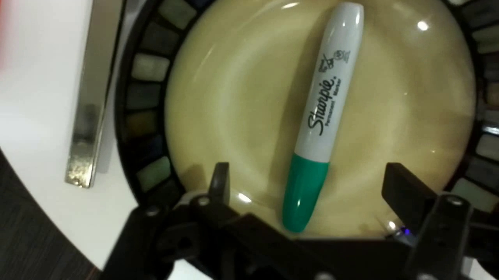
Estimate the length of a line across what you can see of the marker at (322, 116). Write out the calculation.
True span ≈ 2.1 cm
Opposite edges: (303, 112), (339, 121)
Span in the image = √((339 − 303)² + (121 − 112)²) = 37 px
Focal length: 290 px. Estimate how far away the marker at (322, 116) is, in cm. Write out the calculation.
Distance = focal length × true span ÷ span in the image = 290 × 2.1 ÷ 37 = 16.5 cm
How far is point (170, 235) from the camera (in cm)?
10.8
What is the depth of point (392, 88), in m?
0.177
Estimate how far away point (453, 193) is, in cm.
17.9
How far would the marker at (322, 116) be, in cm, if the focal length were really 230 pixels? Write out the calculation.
Distance = focal length × true span ÷ span in the image = 230 × 2.1 ÷ 37 = 13.1 cm
